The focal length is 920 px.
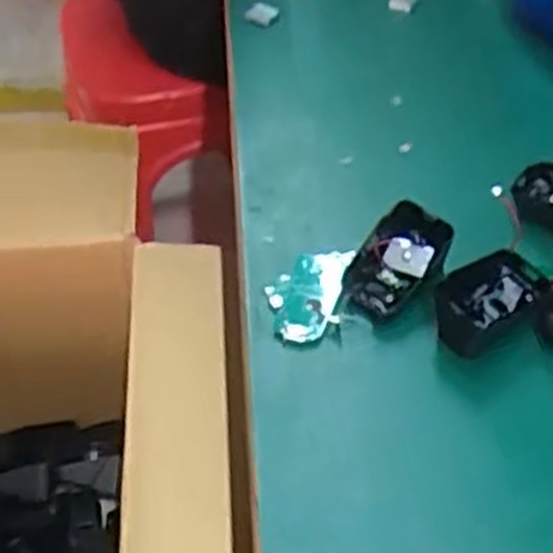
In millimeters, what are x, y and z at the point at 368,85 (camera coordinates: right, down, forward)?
(69, -143, 691)

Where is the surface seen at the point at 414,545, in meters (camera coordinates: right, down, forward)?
(0.070, 0.136, 0.462)

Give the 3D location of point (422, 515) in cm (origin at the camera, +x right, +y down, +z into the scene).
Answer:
(7.6, 12.4, 47.5)

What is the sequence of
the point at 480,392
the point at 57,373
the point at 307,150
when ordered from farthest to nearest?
the point at 57,373 > the point at 307,150 > the point at 480,392

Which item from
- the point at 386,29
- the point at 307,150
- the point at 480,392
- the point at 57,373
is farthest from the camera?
the point at 57,373

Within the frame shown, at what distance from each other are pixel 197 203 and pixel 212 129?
1.459 ft

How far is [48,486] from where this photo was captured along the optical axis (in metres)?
0.92

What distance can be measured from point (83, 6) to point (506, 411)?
0.75 metres

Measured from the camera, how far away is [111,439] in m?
0.95

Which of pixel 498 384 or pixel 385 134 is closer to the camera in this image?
pixel 498 384

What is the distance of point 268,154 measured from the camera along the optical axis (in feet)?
2.13

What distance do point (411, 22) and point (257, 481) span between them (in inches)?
16.91

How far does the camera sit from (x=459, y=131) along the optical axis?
0.68m

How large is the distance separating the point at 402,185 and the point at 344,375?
16.6 cm

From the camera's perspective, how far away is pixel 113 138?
0.87 m

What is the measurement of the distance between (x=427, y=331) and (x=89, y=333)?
0.38 meters

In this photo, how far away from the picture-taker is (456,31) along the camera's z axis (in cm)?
75.0

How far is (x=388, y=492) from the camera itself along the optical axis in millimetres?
485

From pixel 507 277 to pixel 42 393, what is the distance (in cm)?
48.5

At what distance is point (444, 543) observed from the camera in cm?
46.3

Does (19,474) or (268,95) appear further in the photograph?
(19,474)

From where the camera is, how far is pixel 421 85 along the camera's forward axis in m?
0.70

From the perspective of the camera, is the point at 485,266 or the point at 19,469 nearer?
the point at 485,266
